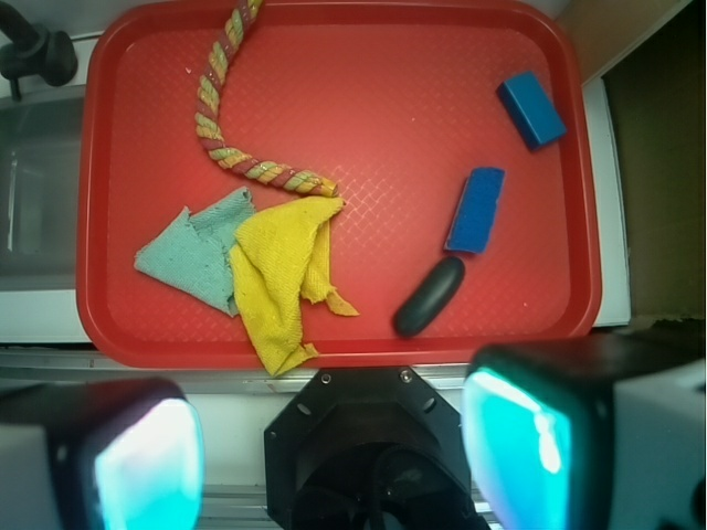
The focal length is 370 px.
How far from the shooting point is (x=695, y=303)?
0.783ft

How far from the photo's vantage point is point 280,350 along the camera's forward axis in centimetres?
26.6

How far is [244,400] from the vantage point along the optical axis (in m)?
0.284

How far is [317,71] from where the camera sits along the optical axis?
30.1cm

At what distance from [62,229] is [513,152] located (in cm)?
38.2

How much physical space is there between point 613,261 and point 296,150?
0.933 feet

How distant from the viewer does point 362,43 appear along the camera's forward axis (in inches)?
11.91

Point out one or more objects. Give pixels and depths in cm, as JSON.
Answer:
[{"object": "block", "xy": [531, 109], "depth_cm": 28.4}, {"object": "tray", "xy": [88, 165], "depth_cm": 27.9}]

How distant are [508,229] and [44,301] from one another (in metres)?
0.389

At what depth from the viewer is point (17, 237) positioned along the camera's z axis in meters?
0.291

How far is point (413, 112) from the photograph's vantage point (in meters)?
0.300

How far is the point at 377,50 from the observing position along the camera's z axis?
30.2cm

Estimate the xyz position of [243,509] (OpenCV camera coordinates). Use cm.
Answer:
(-7.3, 19.0, 27.9)

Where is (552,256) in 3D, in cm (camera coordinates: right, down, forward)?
(17.9, -1.1, 29.4)

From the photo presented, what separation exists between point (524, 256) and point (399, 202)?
112mm
